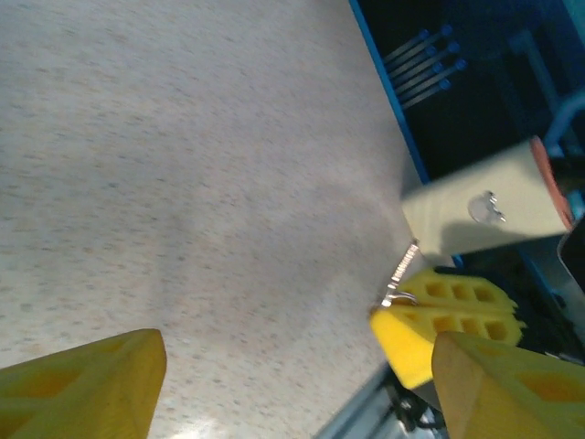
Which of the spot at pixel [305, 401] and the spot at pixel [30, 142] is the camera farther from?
the spot at pixel [305, 401]
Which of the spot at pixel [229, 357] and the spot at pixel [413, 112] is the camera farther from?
the spot at pixel [413, 112]
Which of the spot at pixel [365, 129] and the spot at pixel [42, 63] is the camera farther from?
the spot at pixel [365, 129]
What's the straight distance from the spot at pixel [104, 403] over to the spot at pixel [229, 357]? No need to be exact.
9 inches
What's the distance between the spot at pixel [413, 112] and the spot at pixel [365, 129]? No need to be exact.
9 inches
